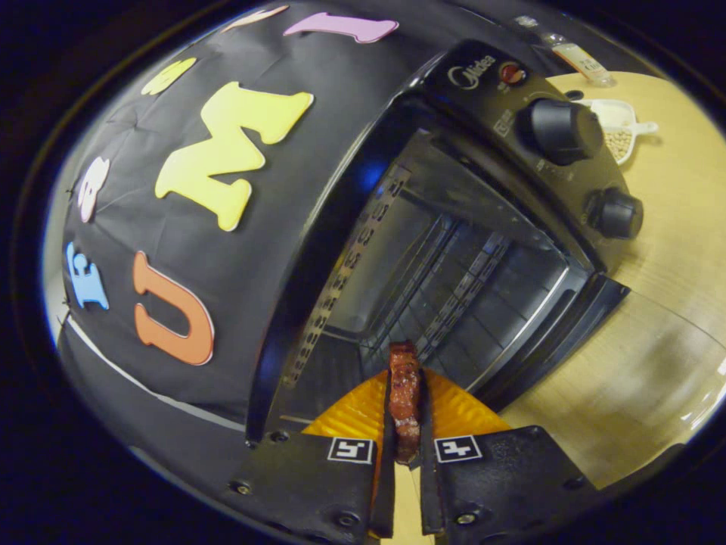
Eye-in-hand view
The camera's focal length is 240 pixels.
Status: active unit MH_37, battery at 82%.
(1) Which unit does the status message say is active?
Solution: MH_37
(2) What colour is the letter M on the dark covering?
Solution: Yellow
(3) Estimate the true distance between the open toaster oven near [460, 288] and the surface at [231, 180]. A rough figure will do. Answer in a sentence.
Solution: The Euclidean distance from the open toaster oven near [460, 288] to the surface at [231, 180] measures 0.50 m.
(4) Let me know the depth of the open toaster oven near [460, 288]. A rough figure will do. Answer in a sentence.
Solution: The open toaster oven near [460, 288] appears at a camera distance of 0.23 m.
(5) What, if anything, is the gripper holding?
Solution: It is holding a reddish-brown, glossy strip that looks like a piece of cooked meat.
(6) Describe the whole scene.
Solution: A two-fingered gripper holds a reddish-brown piece of what looks like meat in front of an open black toaster oven. To the left is a dark covering with colourful letters on it, and to the right is a pale wooden surface with a white scoop holding small round pieces. The view is through a wide, rounded lens with dark corners.
